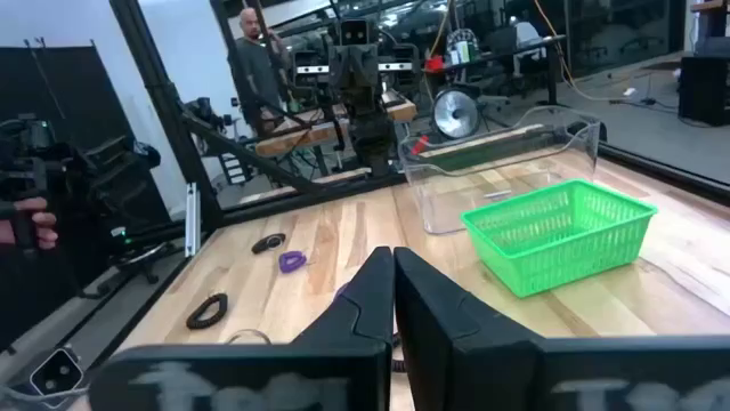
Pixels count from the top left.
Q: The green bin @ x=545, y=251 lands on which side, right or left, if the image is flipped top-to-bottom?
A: Right
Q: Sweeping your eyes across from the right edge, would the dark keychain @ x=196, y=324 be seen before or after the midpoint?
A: After
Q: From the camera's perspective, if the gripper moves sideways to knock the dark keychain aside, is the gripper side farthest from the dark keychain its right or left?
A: Right
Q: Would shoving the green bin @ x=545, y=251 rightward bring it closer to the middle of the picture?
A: No
